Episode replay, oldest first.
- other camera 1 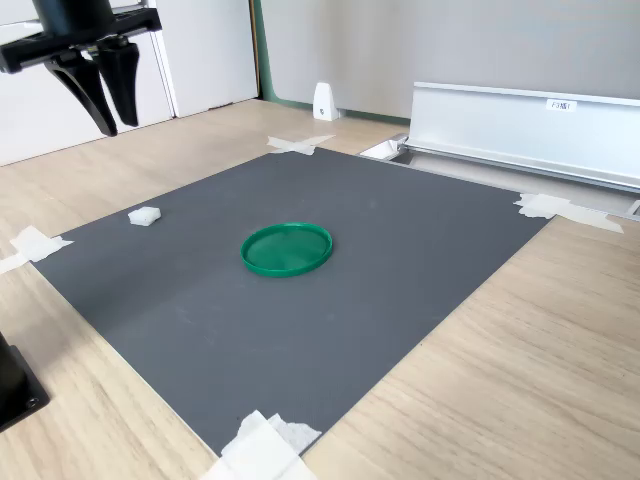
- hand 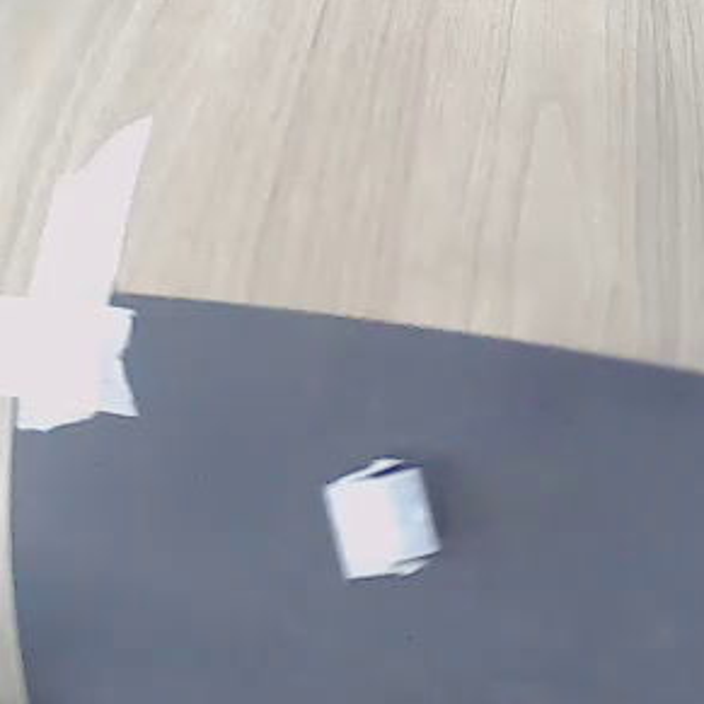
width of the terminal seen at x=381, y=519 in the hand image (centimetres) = 2.6
